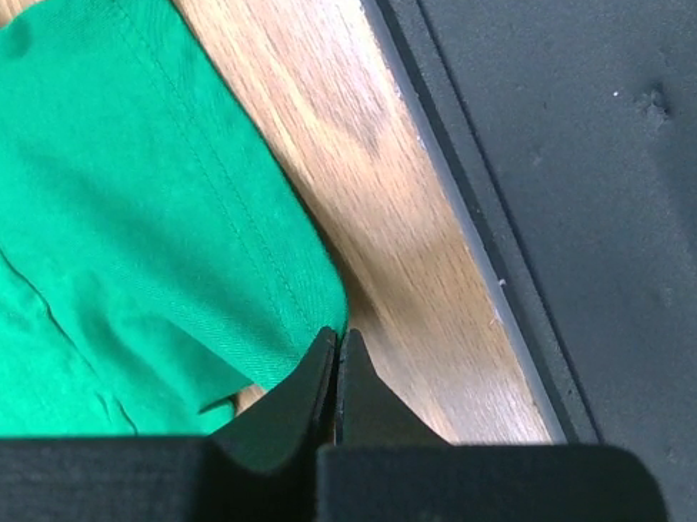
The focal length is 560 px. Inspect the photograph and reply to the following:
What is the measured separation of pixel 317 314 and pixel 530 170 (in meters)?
0.08

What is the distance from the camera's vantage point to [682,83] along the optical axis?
133mm

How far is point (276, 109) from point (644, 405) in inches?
5.49

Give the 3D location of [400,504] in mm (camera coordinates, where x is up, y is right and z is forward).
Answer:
(-14, 3, 31)

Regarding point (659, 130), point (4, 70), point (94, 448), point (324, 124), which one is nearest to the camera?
point (94, 448)

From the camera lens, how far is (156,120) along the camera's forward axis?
0.19m

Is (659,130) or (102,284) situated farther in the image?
(102,284)

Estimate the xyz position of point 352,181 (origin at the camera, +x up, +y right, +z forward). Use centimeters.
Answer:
(2.4, 0.1, 17.2)

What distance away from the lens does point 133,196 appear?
0.665ft

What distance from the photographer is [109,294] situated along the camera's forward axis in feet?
0.71

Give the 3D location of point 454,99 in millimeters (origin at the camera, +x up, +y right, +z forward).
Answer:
(45, 30, 155)

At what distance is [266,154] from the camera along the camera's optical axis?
0.591 feet

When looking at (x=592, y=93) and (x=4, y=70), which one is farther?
(x=4, y=70)

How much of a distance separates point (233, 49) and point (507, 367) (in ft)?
0.43

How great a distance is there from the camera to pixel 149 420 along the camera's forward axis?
0.22 metres

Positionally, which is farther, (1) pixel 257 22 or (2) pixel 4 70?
(2) pixel 4 70

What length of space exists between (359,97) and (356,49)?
1.4 centimetres

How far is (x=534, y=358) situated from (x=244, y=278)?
9.7cm

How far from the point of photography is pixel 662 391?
150mm

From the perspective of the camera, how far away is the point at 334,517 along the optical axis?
31 millimetres

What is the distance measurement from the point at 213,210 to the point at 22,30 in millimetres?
99

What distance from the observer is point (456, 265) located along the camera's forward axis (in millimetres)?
165

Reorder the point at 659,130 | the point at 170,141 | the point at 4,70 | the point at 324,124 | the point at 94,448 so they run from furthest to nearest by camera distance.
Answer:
the point at 4,70 > the point at 170,141 > the point at 324,124 > the point at 659,130 > the point at 94,448
